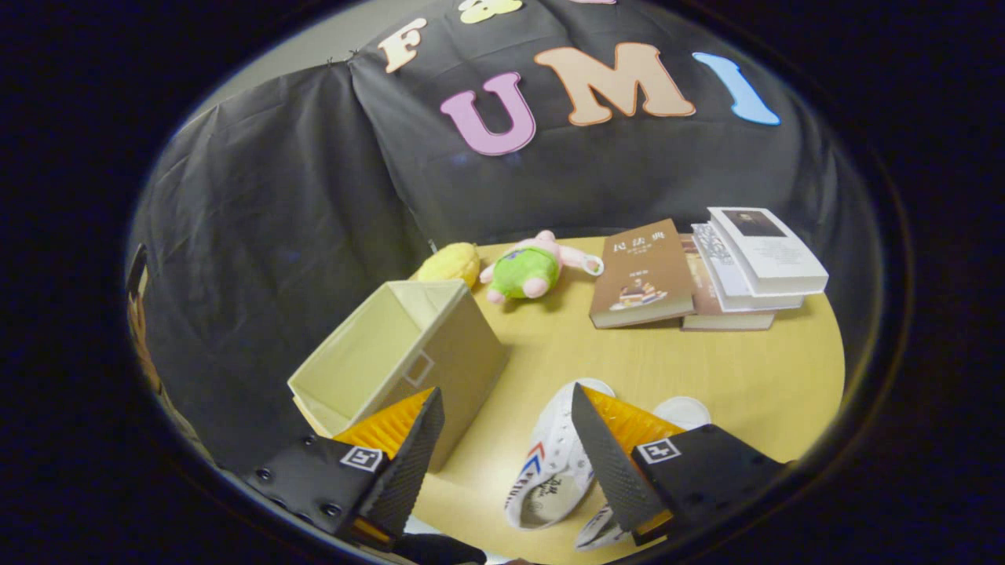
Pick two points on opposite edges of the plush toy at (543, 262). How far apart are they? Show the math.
Actual span: about 19.3 cm
Opposite edges: (487, 283), (578, 250)
Span in pixels = sqrt((578 - 487)^2 + (283 - 250)^2) = 97 px
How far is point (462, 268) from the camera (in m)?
0.592
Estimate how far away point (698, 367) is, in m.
0.266
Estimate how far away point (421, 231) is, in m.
1.057
